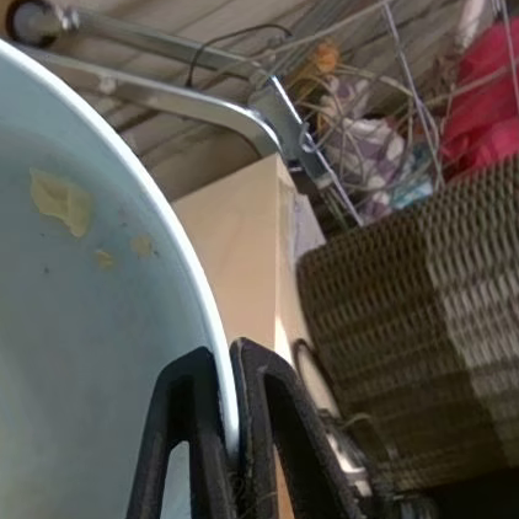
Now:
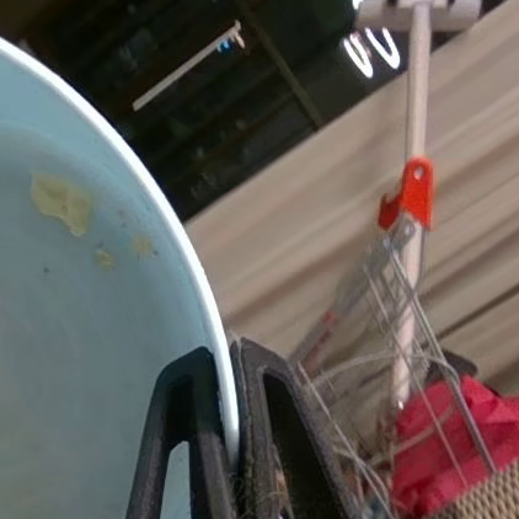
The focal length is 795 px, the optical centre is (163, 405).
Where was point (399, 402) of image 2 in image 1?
[465, 40]
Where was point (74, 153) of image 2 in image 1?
moved
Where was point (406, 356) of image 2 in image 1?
out of view
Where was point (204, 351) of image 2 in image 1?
on the gripper
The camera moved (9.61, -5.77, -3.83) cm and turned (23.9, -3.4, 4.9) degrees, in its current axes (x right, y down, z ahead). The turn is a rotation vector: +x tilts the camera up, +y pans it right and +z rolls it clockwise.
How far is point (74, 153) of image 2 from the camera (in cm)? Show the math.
Same point in image 1: it moved, so can't triangulate
Depth ≈ 13.4 cm
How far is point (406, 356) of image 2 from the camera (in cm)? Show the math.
Same point in image 1: out of view, so can't triangulate
Depth ≈ 112.5 cm
